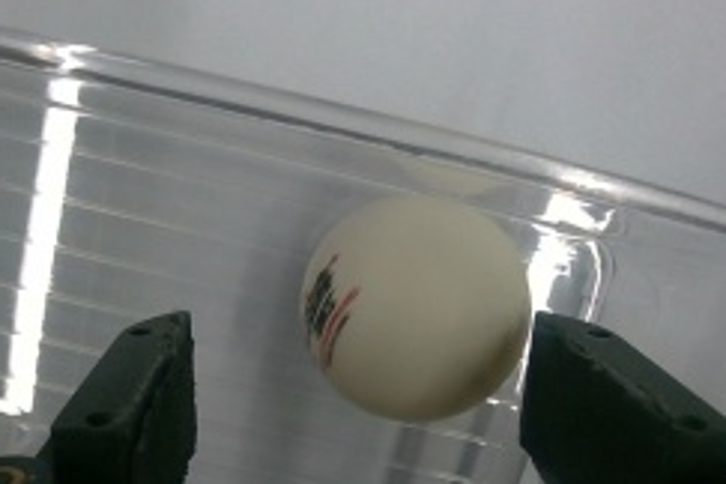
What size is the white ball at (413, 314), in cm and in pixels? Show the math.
Actual size ≈ 3.8 cm
Endpoints: (388, 415), (443, 198)
Size in the image = √((443 - 388)² + (415 - 198)²) = 224 px
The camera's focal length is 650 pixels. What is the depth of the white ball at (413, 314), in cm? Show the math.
Depth = focal length · actual size / size in the image = 650 · 3.8 / 224 = 11.0 cm
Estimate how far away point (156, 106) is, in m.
0.138
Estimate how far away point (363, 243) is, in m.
0.111
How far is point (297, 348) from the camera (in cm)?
15.1
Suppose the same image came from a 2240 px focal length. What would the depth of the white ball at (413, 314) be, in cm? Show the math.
Depth = focal length · actual size / size in the image = 2240 · 3.8 / 224 = 38.0 cm
